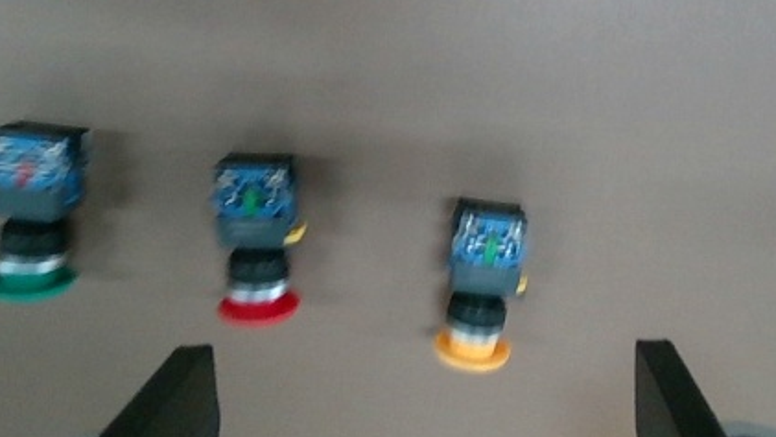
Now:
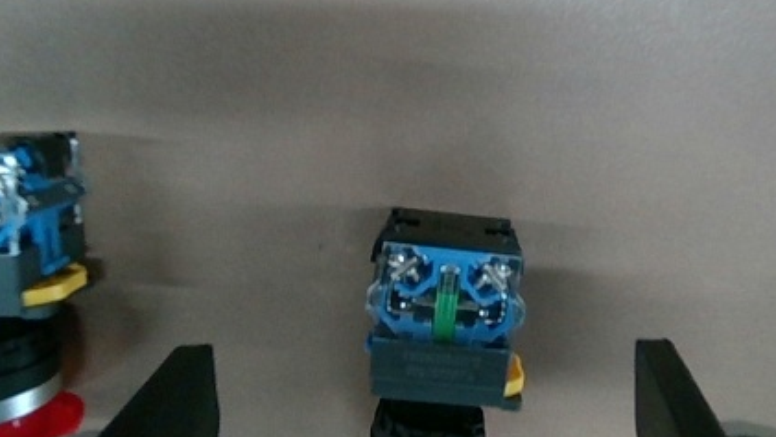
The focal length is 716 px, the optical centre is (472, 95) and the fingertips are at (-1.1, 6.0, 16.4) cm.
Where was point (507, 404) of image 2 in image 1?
[518, 297]
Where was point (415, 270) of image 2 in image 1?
[476, 229]
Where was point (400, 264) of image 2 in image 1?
[469, 226]
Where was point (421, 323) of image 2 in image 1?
[478, 256]
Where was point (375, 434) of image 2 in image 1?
[450, 308]
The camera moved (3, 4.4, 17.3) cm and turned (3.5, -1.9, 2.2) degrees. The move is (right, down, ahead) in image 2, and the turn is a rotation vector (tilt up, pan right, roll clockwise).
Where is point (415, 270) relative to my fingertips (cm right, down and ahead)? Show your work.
In image 1: (476, 229)
Lens distortion: small
With the camera's turn undone = (476, 229) rotated by (-3.5, 1.9, -2.2) degrees = (506, 274)
Disparity in x = 506 - 415 = 91 px
Pixels from centre = 506 - 472 = 34 px
Depth = (focal length * move right - pixels from centre * move ahead) / disparity = (716 * 3 - 34 * 17.3) / 91 = (2148 - 588.2) / 91 = 1559.8 / 91 = 17.1 cm
Right of the camera = (x - centre x) * depth / focal length = (415 - 472) * 17.1 / 716 = -1.4 cm
Down from the camera = (y - centre y) * depth / focal length = (270 - 95) * 17.1 / 716 = 4.2 cm
From the fingertips = (right, down, depth) - fingertips = (-1.4, 4.2, 17.1) - (-1.1, 6.0, 16.4) = (-0.3, -1.8, 0.7) cm
Would the fingertips close on that exact spot? maybe
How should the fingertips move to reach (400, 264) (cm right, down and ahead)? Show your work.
In image 1: (469, 226)
Lens distortion: small
With the camera's turn undone = (469, 226) rotated by (-3.5, 1.9, -2.2) degrees = (499, 271)
Disparity in x = 499 - 400 = 99 px
Pixels from centre = 499 - 472 = 27 px
Depth = (focal length * move right - pixels from centre * move ahead) / disparity = (716 * 3 - 27 * 17.3) / 99 = (2148 - 467.1) / 99 = 1680.9 / 99 = 17.0 cm
Right of the camera = (x - centre x) * depth / focal length = (400 - 472) * 17.0 / 716 = -1.7 cm
Down from the camera = (y - centre y) * depth / focal length = (264 - 95) * 17.0 / 716 = 4.0 cm
From the fingertips = (right, down, depth) - fingertips = (-1.7, 4.0, 17.0) - (-1.1, 6.0, 16.4) = (-0.6, -2.0, 0.6) cm
Would the fingertips close on that exact spot? no
